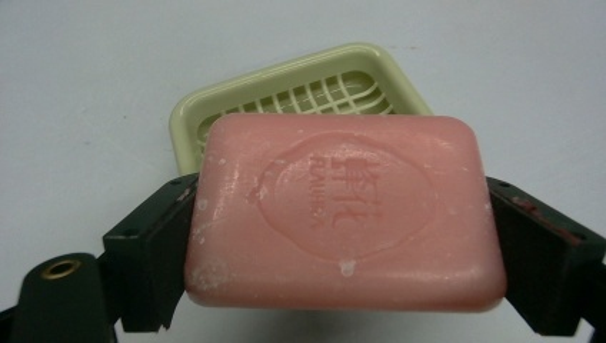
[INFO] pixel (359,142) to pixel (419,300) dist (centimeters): 3.8
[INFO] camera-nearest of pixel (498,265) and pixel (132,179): pixel (498,265)
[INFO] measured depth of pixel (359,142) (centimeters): 7.6
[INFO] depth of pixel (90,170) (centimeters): 17.9
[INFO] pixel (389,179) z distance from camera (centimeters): 7.3
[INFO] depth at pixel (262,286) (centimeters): 6.4
